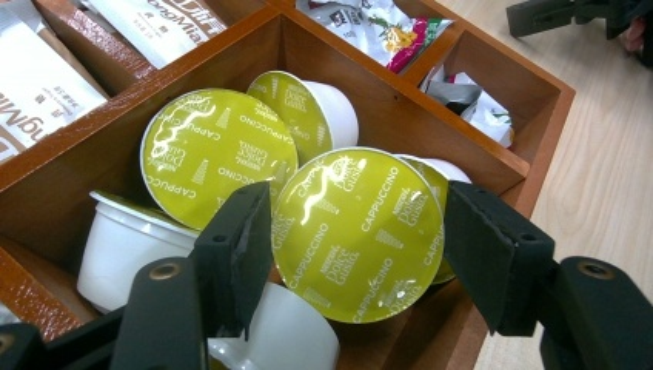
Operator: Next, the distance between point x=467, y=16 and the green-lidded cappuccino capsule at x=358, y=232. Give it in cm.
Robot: That's roughly 25.1 centimeters.
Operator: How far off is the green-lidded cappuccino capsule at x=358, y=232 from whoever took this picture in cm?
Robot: It's about 9.4 centimeters away.
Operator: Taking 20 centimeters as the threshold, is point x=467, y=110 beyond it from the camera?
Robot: nope
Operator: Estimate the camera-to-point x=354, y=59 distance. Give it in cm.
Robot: 13.7 centimeters from the camera.
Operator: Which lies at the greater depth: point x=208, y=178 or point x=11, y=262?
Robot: Point x=208, y=178 is the farther one.
